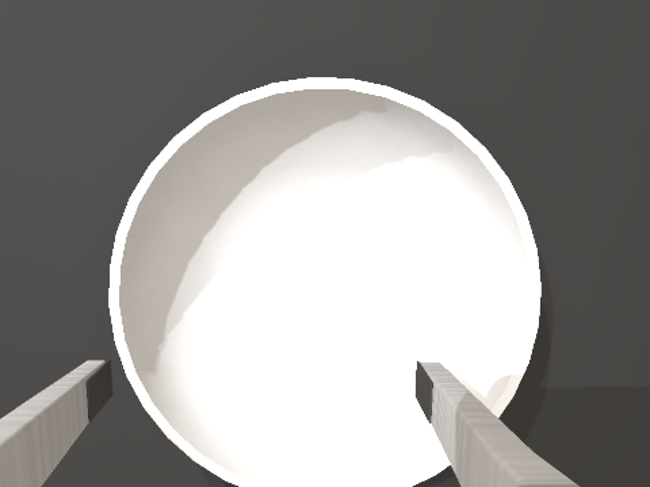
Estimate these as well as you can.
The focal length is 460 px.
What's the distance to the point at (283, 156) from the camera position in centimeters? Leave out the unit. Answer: 15.6
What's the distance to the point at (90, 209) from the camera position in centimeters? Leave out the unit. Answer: 16.7
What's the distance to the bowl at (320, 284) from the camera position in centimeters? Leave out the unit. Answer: 16.7
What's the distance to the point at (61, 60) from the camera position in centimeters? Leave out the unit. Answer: 16.4
